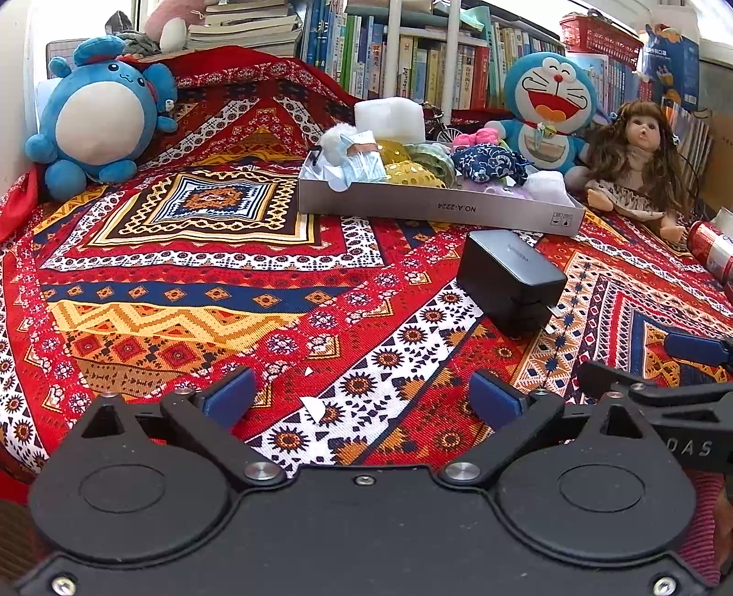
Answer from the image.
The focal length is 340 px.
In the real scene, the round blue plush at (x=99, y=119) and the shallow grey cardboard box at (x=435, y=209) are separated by nineteen inches, point to point.
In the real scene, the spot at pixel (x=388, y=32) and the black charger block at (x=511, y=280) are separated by twenty-one inches, point to point.
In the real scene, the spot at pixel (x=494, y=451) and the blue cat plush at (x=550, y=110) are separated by twenty-three inches, point to point.
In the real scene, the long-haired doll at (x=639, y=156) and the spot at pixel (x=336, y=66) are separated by twenty-two inches, point to point.
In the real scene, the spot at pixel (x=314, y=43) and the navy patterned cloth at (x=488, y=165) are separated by sixteen inches, point to point.
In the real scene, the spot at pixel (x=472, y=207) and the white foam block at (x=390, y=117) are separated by five inches, point to point.
